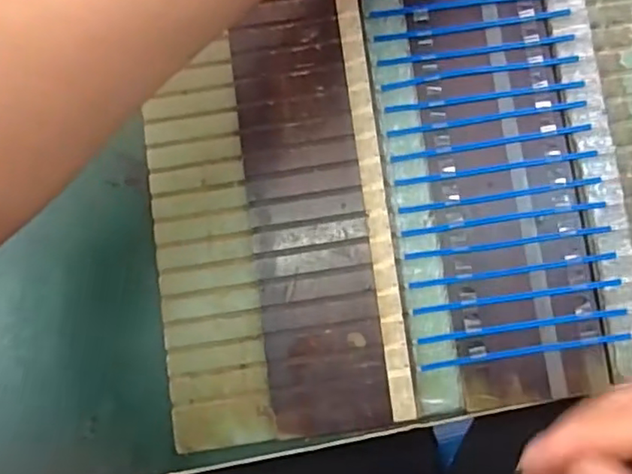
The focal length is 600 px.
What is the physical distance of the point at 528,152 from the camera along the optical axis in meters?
0.266

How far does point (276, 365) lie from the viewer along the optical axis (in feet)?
0.888

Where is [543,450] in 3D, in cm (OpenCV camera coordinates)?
(7.7, 7.2, 19.0)

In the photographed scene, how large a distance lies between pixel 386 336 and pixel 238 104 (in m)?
0.128

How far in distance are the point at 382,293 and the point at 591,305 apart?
0.095 meters

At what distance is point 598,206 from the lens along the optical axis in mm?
257

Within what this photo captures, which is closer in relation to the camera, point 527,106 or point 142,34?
point 142,34

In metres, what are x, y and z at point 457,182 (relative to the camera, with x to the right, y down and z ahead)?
(0.067, -0.026, 0.271)

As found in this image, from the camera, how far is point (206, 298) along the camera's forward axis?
28.6cm

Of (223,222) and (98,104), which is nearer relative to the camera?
(98,104)

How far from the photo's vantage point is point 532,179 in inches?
10.41

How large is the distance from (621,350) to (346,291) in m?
0.126

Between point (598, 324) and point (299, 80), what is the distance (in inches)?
6.99

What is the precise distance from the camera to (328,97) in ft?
0.922

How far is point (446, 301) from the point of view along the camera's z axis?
0.265 meters

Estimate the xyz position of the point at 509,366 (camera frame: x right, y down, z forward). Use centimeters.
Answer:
(8.7, 5.8, 25.7)

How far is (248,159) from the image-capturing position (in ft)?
0.936

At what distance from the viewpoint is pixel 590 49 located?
0.266 m

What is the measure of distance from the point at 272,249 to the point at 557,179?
0.443 feet

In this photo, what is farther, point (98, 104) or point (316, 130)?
point (316, 130)

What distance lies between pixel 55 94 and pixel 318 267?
12.6 centimetres
